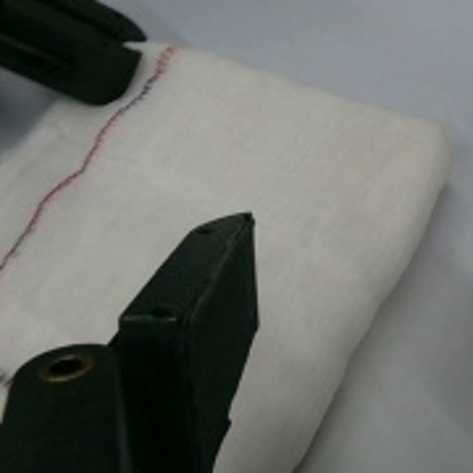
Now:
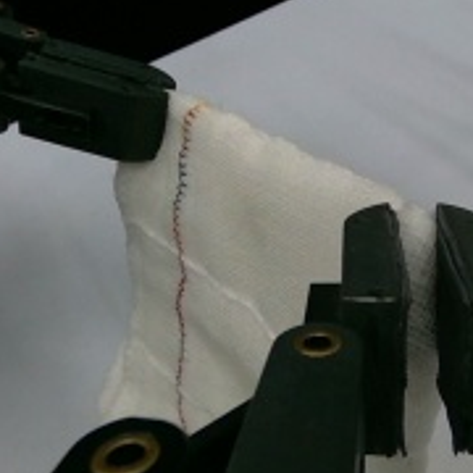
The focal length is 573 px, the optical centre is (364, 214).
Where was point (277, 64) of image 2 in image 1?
out of view
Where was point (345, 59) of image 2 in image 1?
out of view
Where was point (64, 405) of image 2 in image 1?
out of view
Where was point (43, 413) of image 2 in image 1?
out of view
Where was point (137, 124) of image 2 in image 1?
moved
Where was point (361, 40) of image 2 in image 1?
out of view
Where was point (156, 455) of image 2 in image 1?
on the gripper
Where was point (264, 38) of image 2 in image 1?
out of view
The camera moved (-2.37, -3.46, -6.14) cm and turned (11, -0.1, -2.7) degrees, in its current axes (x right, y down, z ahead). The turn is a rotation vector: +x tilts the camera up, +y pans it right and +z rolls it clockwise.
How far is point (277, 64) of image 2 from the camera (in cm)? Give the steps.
Same point in image 1: out of view, so can't triangulate
Estimated depth: about 39.8 cm
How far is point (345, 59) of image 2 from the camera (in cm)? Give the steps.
Same point in image 1: out of view, so can't triangulate
Estimated depth: about 39.0 cm
